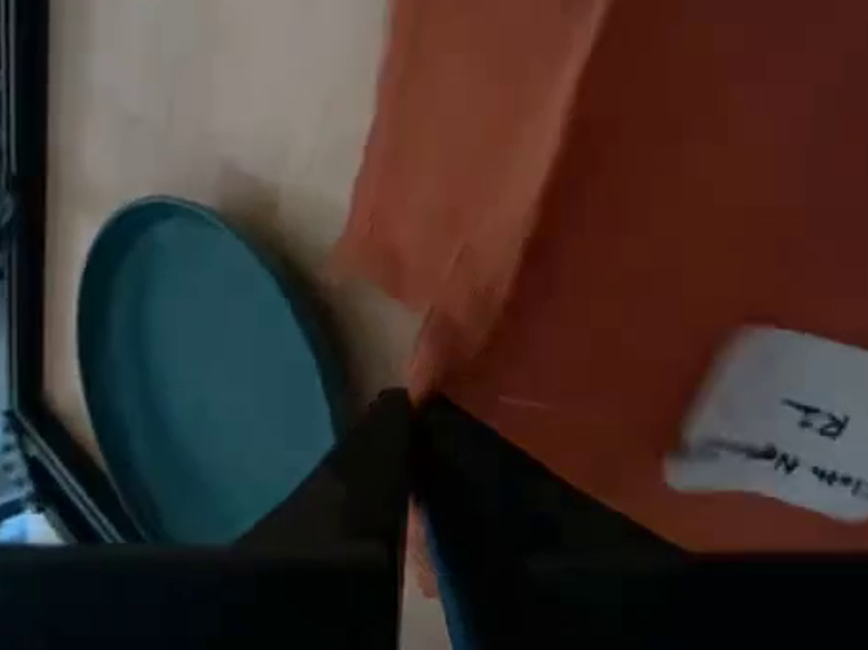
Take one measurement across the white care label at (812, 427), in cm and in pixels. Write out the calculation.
True span ≈ 4.1 cm
Opposite edges: (798, 506), (829, 340)
Span in pixels = √((829 - 798)² + (506 - 340)²) = 169 px
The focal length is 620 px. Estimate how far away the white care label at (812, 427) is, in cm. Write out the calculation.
Distance = focal length · true span / span in pixels = 620 · 4.1 / 169 = 15.0 cm
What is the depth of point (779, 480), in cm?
15.0
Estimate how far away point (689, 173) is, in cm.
15.0
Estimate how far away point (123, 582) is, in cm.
3.4
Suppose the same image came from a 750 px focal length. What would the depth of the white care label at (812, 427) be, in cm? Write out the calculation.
Distance = focal length · true span / span in pixels = 750 · 4.1 / 169 = 18.2 cm
